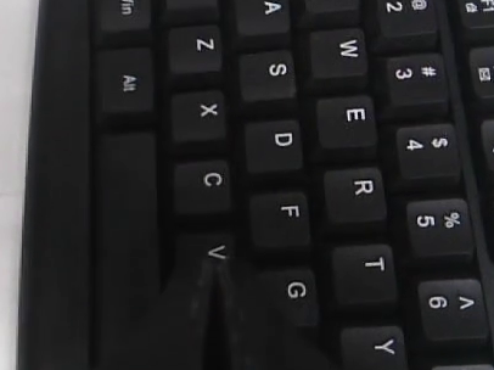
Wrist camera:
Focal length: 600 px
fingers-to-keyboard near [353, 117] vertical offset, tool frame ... Up 3.2 centimetres.
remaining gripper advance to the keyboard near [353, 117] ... 4.6 centimetres.
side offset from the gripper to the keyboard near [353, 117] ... Right 3.6 centimetres.
